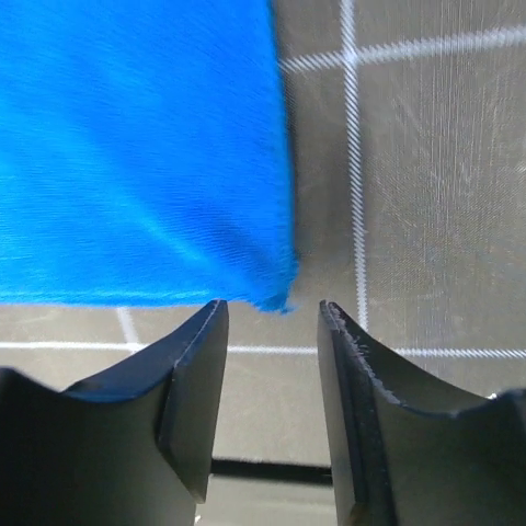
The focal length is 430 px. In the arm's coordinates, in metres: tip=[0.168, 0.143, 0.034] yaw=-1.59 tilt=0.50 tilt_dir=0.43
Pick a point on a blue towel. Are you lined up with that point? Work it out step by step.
Blue towel: pixel (107, 163)
Spot straight below the gripper: (281, 291)
Gap right in the picture ≈ -0.064 m
Gap up in the picture ≈ 0.046 m
Picture right, in the arm's axes = (cos(yaw), sin(yaw)) = (cos(-1.59), sin(-1.59)) = (-0.019, -1.000)
Picture up, in the arm's axes = (-sin(yaw), cos(yaw)) = (1.000, -0.019)
Move = gap right * picture right + gap up * picture up = -0.064 * (-0.019, -1.000) + 0.046 * (1.000, -0.019) = (0.047, 0.063) m
New position = tip + move = (0.168, 0.143) + (0.047, 0.063) = (0.215, 0.206) m
Distance to move = sqrt(0.047^2 + 0.063^2) = 0.079 m
Lined up (within 0.02 m)? 0.079 >= 0.02, so no
